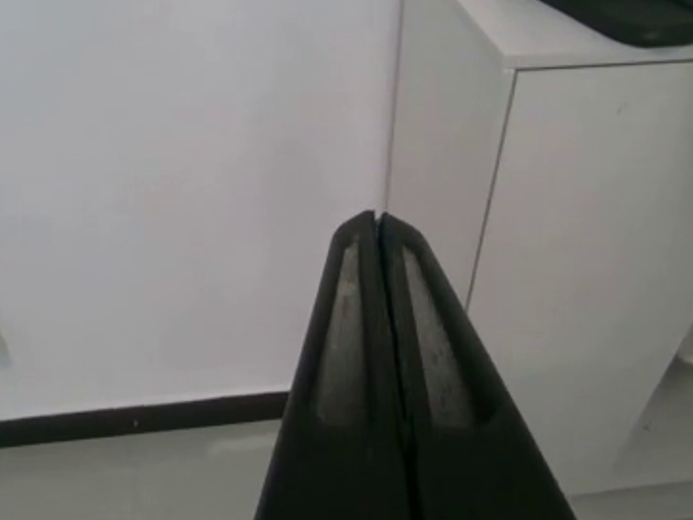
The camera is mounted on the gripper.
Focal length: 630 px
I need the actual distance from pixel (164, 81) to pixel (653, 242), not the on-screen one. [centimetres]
47.8 cm

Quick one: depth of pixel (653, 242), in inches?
20.0 in

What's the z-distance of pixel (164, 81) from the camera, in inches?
24.5 in

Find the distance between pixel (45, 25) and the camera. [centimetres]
56.8 cm

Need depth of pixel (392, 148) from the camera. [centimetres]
69.2 cm

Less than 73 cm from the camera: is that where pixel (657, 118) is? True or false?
True

